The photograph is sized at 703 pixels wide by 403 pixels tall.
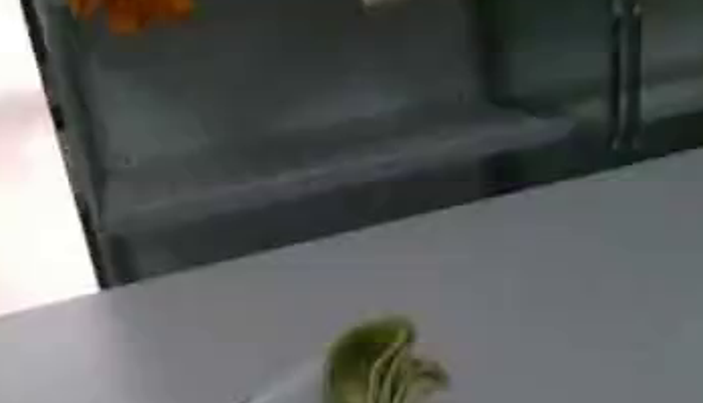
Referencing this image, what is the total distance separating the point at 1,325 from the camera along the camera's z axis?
532 mm

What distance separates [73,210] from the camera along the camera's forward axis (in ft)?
5.208

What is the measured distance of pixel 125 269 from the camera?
56.25 inches

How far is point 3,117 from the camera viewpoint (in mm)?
1510

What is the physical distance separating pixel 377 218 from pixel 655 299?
1.162 metres

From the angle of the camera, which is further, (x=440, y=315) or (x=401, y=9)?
(x=401, y=9)

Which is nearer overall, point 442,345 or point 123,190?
point 442,345

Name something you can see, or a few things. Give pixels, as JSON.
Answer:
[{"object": "yellow-green fabric", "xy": [379, 375]}]

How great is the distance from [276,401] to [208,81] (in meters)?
1.177

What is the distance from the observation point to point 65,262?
1.614m

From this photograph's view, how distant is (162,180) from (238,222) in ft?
0.902

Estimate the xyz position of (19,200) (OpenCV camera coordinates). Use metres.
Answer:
(-0.781, -0.001, 1.556)

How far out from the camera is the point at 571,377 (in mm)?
352

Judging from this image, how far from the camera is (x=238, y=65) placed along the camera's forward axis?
57.33 inches

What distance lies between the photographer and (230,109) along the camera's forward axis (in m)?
1.469

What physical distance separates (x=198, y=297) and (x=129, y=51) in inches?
38.75

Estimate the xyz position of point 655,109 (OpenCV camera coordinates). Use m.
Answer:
(0.628, -0.186, 1.401)

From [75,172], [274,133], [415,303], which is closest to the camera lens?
[415,303]
